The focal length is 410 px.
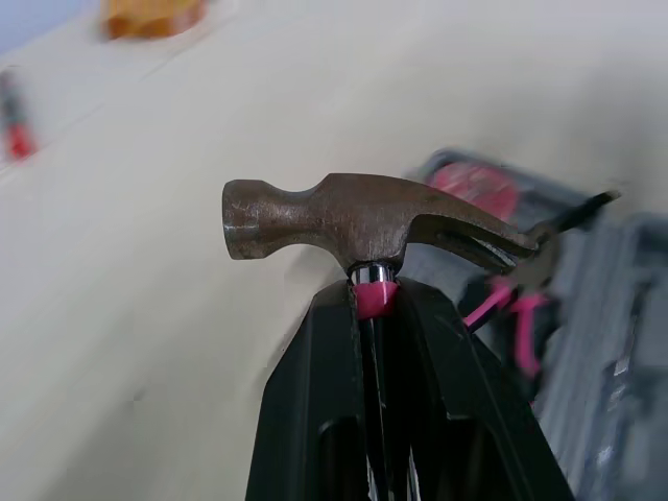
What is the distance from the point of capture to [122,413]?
0.214 m

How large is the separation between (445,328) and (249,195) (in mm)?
59

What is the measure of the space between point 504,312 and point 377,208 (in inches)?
5.63

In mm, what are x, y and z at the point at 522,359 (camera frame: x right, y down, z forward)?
(89, 51, 197)

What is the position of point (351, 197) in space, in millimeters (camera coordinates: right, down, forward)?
(3, -14, 104)

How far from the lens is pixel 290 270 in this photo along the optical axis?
0.255 meters

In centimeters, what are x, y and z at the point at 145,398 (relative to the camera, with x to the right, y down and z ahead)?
(-10.3, 7.7, 21.7)

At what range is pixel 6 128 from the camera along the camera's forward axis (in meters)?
0.364

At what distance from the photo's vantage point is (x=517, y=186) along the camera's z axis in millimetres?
269

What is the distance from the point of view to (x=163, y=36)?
451mm

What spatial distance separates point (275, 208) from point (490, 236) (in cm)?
5.5

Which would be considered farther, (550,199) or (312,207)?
(550,199)

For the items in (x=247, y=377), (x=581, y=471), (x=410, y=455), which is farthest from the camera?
(x=247, y=377)

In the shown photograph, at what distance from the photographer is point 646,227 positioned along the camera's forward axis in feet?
0.793

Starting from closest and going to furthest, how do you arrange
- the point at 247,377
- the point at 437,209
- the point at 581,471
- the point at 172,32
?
the point at 437,209 → the point at 581,471 → the point at 247,377 → the point at 172,32

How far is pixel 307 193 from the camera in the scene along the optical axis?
108mm

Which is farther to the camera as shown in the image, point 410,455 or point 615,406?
point 615,406

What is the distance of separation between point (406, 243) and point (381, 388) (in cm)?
3.6

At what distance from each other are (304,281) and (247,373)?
63 millimetres

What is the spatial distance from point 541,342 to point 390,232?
0.471 ft

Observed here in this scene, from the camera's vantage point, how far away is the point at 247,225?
0.100 meters

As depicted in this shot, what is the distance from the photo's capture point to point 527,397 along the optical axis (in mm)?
186

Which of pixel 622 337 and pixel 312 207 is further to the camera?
pixel 622 337
